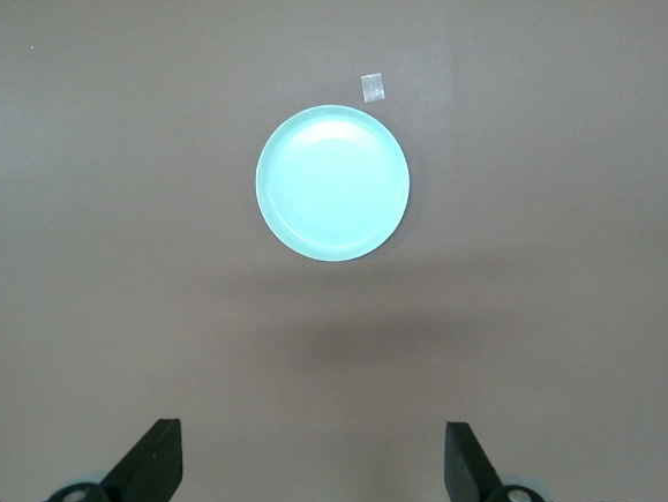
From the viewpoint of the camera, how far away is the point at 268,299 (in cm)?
58.1

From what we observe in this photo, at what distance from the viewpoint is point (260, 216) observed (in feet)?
1.849

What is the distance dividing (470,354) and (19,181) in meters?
0.625

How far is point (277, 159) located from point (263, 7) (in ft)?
0.562

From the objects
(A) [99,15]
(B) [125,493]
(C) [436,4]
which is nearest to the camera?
(B) [125,493]

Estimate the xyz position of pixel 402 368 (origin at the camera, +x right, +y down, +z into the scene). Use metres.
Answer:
(0.089, 0.153, 0.577)

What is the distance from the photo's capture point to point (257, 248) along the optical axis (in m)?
0.572

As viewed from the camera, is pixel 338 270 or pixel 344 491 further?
pixel 344 491

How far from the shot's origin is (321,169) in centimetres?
54.3

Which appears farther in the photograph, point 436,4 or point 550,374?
point 550,374

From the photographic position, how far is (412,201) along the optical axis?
1.783 feet

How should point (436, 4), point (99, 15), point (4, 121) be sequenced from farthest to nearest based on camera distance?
point (4, 121) → point (99, 15) → point (436, 4)

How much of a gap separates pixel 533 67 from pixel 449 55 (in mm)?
95

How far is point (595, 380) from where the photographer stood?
55.4cm

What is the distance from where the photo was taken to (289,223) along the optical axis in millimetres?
554

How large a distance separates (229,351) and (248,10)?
42.0cm

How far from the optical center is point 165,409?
622 millimetres

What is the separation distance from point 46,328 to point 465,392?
0.576 meters

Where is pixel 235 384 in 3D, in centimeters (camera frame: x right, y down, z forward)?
(-13.3, 18.2, 60.5)

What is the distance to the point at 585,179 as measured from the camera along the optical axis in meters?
0.517

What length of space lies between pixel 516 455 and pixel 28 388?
0.687m

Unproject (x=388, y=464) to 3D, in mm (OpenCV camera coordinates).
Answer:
(74, 293, 601)
